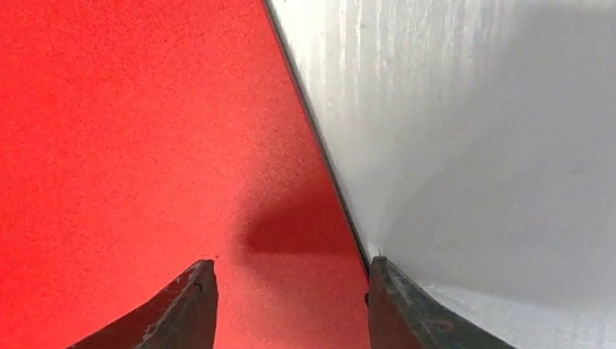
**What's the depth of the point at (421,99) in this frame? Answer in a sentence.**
The point at (421,99) is at a depth of 0.126 metres.

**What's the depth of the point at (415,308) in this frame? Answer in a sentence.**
The point at (415,308) is at a depth of 0.102 metres.

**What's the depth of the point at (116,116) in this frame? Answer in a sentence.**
The point at (116,116) is at a depth of 0.162 metres.

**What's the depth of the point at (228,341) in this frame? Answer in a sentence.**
The point at (228,341) is at a depth of 0.167 metres.

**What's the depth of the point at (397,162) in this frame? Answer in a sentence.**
The point at (397,162) is at a depth of 0.135 metres.

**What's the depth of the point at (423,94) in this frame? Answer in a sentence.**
The point at (423,94) is at a depth of 0.126 metres.

